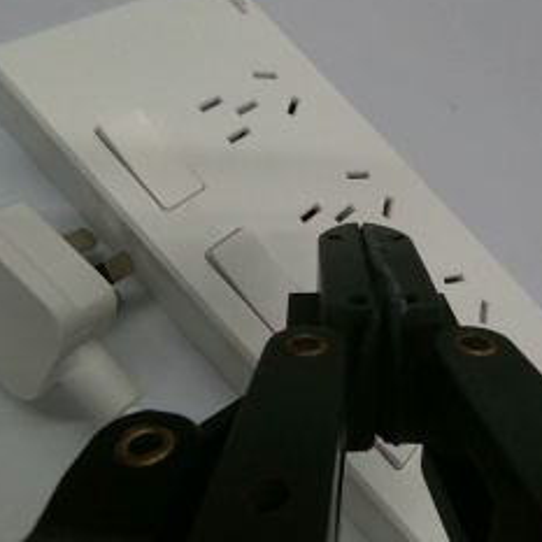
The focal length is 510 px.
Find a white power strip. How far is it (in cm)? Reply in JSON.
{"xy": [208, 150], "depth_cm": 14.2}
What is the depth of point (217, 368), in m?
0.141
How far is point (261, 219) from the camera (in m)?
0.139
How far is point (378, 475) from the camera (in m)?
0.123
